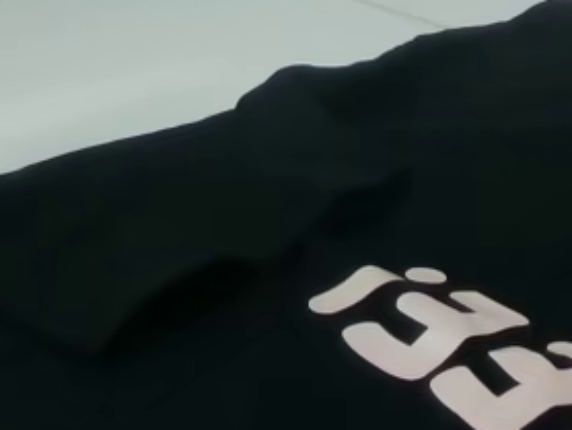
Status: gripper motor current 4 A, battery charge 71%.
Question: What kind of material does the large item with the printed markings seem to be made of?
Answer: It seems to be made of soft fabric.

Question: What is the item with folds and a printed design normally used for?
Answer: It looks like a garment, which is normally worn on the body.

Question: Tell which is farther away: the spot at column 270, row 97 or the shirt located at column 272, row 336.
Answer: The spot at column 270, row 97

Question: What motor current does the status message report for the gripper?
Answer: The gripper motor current is reported as 4 A.

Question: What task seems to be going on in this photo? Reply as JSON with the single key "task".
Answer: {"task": "handling or folding a piece of clothing"}

